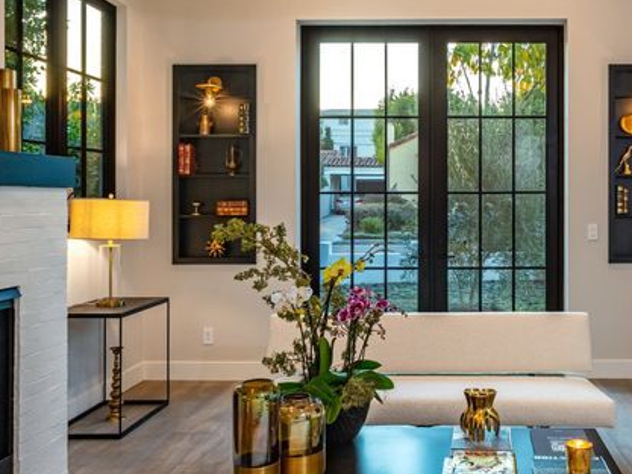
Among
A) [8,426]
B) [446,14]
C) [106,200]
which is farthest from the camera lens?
[446,14]

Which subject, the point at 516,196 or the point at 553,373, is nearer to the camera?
the point at 553,373

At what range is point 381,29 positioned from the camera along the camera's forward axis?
18.0ft

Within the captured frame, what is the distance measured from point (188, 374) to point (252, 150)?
161 cm

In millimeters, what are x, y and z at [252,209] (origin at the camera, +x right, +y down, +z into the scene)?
(-408, -189, 5451)

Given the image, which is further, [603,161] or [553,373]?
[603,161]

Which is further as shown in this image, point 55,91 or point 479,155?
point 479,155

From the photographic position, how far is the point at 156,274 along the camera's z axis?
5540 millimetres

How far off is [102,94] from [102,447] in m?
2.27

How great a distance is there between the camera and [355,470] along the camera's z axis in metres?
2.40

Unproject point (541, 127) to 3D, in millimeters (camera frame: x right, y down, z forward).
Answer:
(1638, -790, 5363)

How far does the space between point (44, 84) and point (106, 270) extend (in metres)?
1.21

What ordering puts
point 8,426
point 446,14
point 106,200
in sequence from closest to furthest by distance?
point 8,426 → point 106,200 → point 446,14

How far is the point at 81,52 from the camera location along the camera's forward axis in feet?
16.1

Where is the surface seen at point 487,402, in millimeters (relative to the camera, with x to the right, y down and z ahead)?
(573, 547, 2487)

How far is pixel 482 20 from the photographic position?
17.3 feet

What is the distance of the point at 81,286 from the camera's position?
4.76 meters

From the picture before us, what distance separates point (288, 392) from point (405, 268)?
10.6 ft

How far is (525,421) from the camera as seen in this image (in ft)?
10.3

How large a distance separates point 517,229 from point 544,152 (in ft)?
1.95

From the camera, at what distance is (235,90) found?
549 centimetres

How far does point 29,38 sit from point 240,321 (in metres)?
2.21

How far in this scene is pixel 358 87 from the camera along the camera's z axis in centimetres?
555
